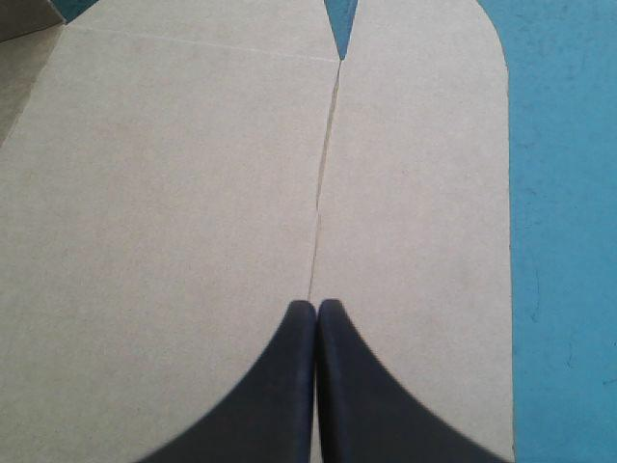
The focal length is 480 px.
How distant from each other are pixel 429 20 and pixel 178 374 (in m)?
0.26

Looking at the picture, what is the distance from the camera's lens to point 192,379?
0.748ft

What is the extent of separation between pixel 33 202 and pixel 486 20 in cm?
29.9

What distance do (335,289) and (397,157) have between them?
0.09 m

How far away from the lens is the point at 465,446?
63 millimetres

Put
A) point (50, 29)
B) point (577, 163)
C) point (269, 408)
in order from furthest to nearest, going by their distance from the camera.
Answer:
1. point (50, 29)
2. point (577, 163)
3. point (269, 408)

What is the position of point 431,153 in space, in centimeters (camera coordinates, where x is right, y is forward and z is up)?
(7.1, 27.3, 3.2)

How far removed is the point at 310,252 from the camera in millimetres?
251

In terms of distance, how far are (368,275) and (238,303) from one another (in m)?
0.07

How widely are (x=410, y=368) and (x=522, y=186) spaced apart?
11.6 centimetres

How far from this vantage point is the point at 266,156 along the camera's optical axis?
0.28 m

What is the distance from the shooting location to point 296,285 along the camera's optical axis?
0.24 m

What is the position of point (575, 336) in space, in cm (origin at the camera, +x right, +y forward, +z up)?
(12.4, 22.4, -5.9)

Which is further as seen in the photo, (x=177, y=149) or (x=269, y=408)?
(x=177, y=149)

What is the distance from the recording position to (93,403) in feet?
0.75

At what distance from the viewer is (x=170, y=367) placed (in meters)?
0.23

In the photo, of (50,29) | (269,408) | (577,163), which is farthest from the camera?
(50,29)

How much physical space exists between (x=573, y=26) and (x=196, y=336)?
29.3 centimetres

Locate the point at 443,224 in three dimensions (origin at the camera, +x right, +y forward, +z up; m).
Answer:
(0.072, 0.253, -0.008)

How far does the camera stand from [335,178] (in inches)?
10.56

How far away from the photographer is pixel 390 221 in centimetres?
25.6

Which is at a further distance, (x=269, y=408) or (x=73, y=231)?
(x=73, y=231)
